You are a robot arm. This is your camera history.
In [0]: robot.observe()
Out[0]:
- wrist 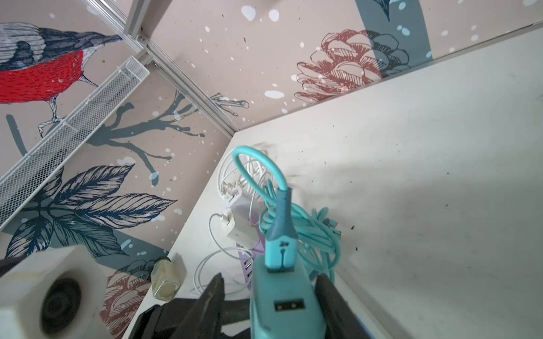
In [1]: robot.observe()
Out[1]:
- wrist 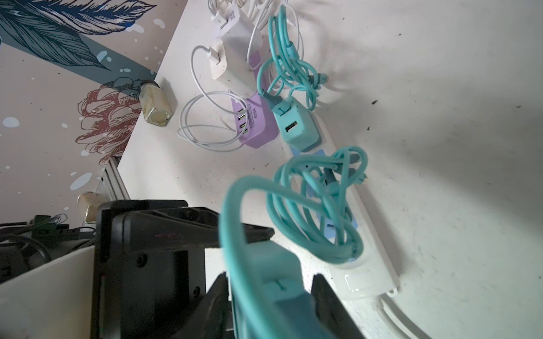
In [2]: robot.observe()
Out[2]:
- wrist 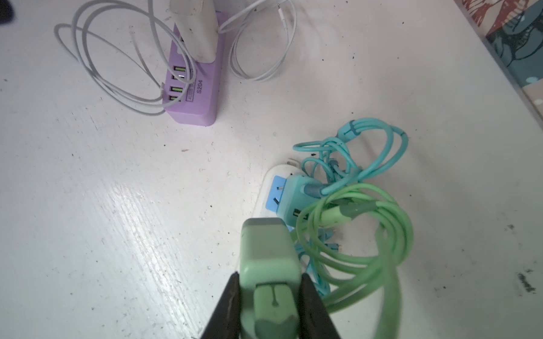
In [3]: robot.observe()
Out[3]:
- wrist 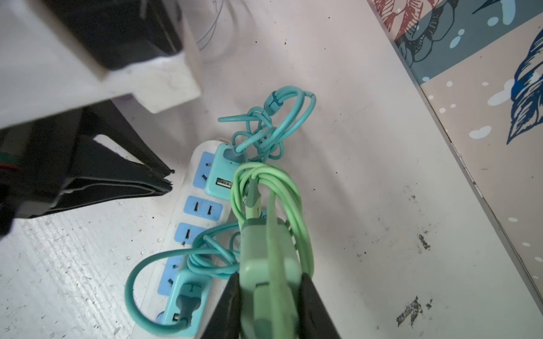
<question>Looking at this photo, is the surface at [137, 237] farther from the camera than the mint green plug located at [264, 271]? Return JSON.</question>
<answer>{"estimate": true}</answer>
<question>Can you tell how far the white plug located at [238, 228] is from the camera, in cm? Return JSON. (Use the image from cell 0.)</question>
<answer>{"estimate_cm": 31.3}</answer>
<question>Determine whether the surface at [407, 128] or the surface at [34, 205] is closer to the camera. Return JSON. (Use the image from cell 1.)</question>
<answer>{"estimate": "surface at [407, 128]"}</answer>
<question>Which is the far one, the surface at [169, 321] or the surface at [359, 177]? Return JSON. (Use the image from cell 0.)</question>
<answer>{"estimate": "surface at [359, 177]"}</answer>
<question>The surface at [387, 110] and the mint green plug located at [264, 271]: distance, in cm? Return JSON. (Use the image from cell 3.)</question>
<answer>{"estimate_cm": 32.1}</answer>
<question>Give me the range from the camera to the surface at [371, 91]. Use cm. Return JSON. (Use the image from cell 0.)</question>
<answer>{"estimate_cm": 41.3}</answer>
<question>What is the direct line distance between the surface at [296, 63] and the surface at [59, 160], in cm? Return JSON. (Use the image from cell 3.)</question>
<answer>{"estimate_cm": 26.4}</answer>
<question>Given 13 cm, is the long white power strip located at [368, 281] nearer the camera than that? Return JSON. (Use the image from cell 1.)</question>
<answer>{"estimate": false}</answer>
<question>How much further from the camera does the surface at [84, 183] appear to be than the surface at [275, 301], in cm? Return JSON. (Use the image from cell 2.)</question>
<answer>{"estimate_cm": 15.0}</answer>
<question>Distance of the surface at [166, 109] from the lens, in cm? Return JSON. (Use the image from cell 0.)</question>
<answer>{"estimate_cm": 67.2}</answer>
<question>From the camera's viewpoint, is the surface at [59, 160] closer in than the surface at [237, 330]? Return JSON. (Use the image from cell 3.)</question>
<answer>{"estimate": false}</answer>
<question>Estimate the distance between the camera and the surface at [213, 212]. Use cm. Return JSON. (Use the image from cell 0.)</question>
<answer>{"estimate_cm": 55.1}</answer>
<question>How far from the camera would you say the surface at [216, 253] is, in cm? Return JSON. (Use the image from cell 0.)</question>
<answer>{"estimate_cm": 44.8}</answer>
